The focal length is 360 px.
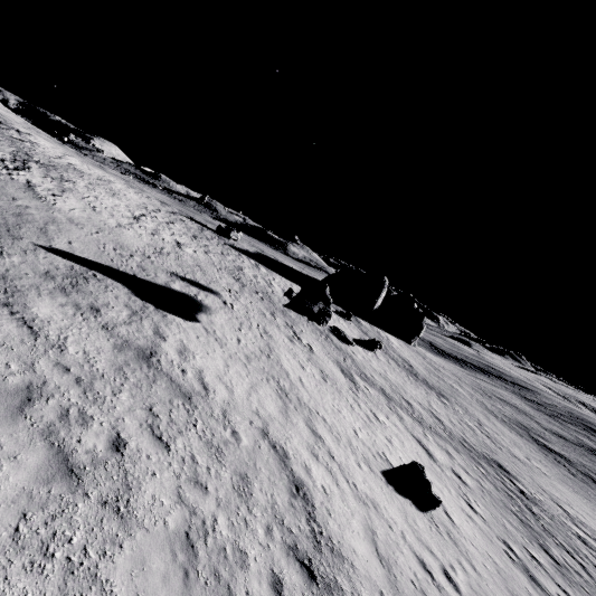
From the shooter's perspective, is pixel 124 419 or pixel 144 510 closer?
pixel 144 510

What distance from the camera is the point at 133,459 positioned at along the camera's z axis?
7.35 metres

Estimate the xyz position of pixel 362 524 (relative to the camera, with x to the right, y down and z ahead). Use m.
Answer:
(1.88, 6.59, 10.41)

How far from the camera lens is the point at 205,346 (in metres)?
13.9

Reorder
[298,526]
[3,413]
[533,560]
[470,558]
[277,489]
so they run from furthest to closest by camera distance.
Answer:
[533,560] → [470,558] → [277,489] → [298,526] → [3,413]

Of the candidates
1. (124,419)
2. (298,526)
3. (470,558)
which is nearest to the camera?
(124,419)

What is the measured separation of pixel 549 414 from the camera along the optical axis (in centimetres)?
6477

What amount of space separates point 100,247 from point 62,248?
2368mm

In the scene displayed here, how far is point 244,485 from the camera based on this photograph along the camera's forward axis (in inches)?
342

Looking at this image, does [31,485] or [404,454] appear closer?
[31,485]

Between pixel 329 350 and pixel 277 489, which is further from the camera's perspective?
pixel 329 350

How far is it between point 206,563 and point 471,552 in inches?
438

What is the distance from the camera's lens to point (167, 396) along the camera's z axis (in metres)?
9.76

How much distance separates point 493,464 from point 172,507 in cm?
2634

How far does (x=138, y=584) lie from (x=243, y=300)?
701 inches

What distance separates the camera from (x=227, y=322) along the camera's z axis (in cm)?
1761

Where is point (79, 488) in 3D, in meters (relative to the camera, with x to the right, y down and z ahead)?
(-3.73, 3.26, 6.15)

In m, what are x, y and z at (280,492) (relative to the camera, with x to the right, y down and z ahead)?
(-0.47, 5.05, 9.31)

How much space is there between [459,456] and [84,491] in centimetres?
2253

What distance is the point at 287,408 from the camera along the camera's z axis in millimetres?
13694

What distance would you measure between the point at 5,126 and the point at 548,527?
4299 centimetres

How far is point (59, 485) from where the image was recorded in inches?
235

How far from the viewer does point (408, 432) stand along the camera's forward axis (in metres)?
20.8
